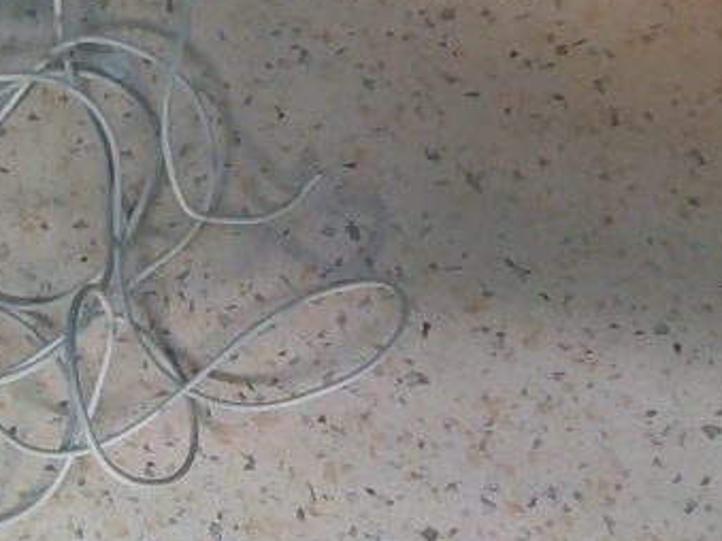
Q1. What is the distance between the camera and the point at x=416, y=182? [cm] Digits only.
A1. 20.2

Q2. Has the point at x=493, y=109 got more than 40 centimetres of space between it and the camera? Yes or no?
A2. no

Q3. How far away from the viewer does the point at x=3, y=184 sit? [cm] Digits only.
A3. 20.9

Q4. How far back from the lens is the point at x=275, y=7? [cm] Digits only.
A4. 20.8

Q5. Can you tell how far the point at x=124, y=516 is from the camera? [cm] Digits only.
A5. 20.0

Q6. Camera-to-point at x=348, y=45 range? [cm] Digits only.
A6. 20.6

Q7. Quick check: how far is the point at x=124, y=516 from the point at x=416, y=182? [cm] Digits only.
A7. 10.6

